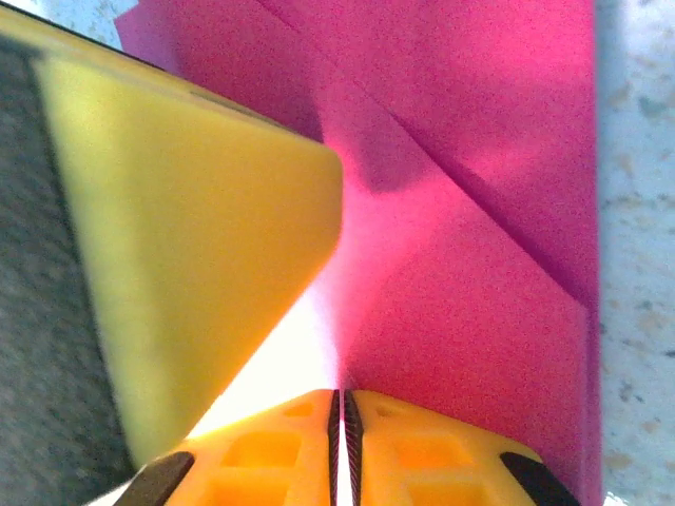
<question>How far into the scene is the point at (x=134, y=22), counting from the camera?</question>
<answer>89 millimeters</answer>
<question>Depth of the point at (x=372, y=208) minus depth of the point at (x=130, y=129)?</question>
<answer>41 millimeters</answer>
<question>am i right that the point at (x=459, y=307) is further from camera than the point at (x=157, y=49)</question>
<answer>No</answer>
